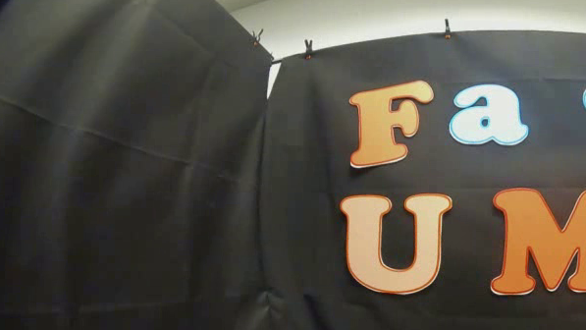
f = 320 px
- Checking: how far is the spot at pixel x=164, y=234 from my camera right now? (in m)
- Somewhere near 0.655 m.
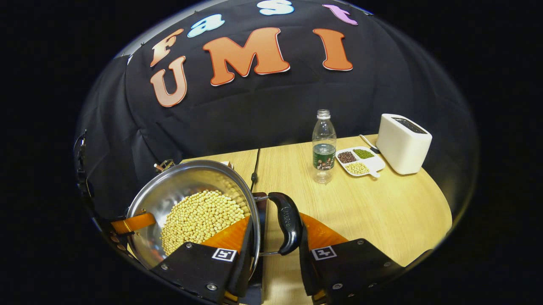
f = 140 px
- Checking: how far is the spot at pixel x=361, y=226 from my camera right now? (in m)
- Somewhere near 0.219 m.
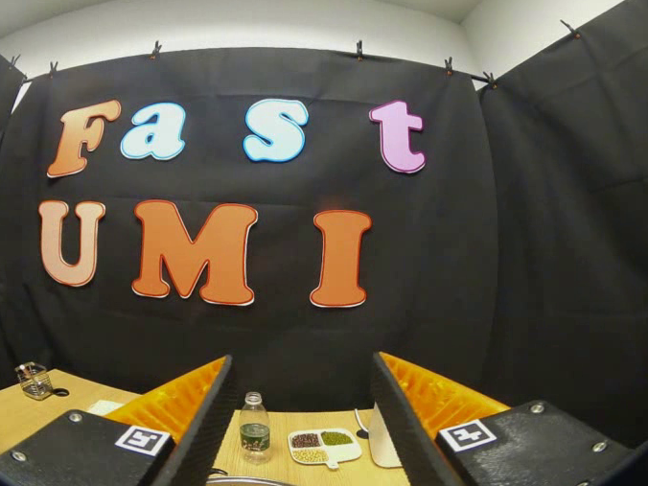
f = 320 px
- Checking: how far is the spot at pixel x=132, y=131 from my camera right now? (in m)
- Somewhere near 0.788 m.
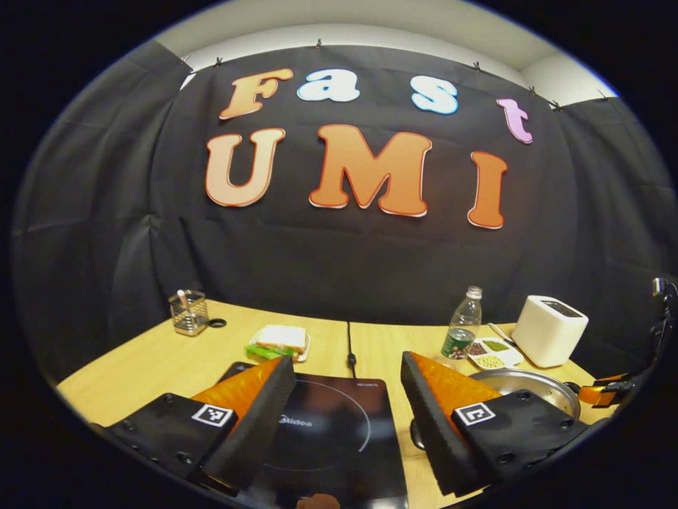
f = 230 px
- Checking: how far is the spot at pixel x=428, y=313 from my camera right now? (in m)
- Somewhere near 0.722 m.
